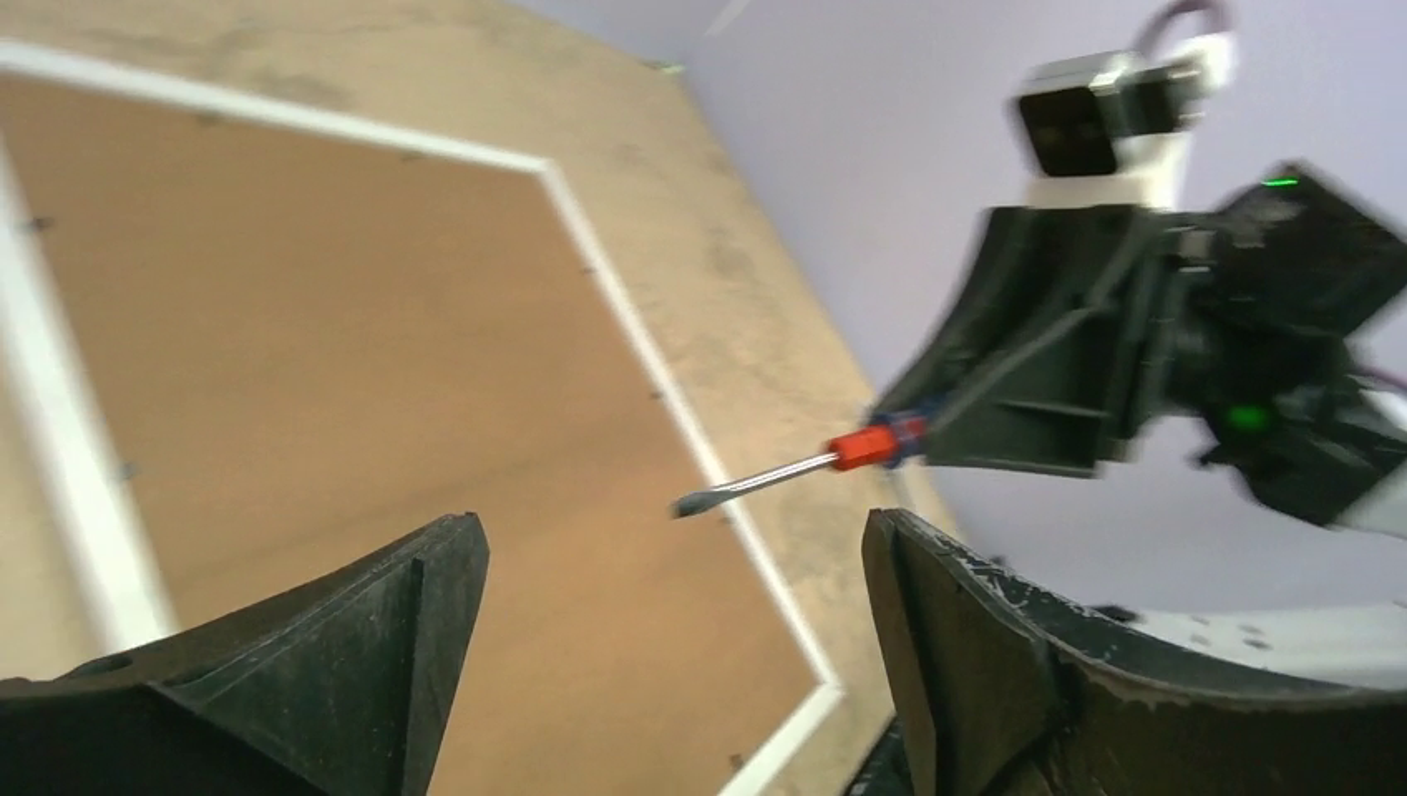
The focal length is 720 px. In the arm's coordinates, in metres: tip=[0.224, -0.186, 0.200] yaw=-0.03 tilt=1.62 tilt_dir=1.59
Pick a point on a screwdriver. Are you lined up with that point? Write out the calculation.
Screwdriver: at (881, 443)
Going straight down, the gripper lands at: (333, 759)
Offset right in the image ≈ 0.080 m
Offset up in the image ≈ 0.069 m
Image right, in the arm's axes = (cos(yaw), sin(yaw)) = (cos(-0.03), sin(-0.03)) = (1.000, -0.030)
Image up, in the arm's axes = (-sin(yaw), cos(yaw)) = (0.030, 1.000)
Move = offset right * image right + offset up * image up = 0.080 * (1.000, -0.030) + 0.069 * (0.030, 1.000) = (0.082, 0.067) m
New position = tip + move = (0.224, -0.186) + (0.082, 0.067) = (0.306, -0.119) m
Length of the move = sqrt(0.082^2 + 0.067^2) = 0.106 m
Lined up (within 0.02 m)? 0.106 >= 0.02, so no
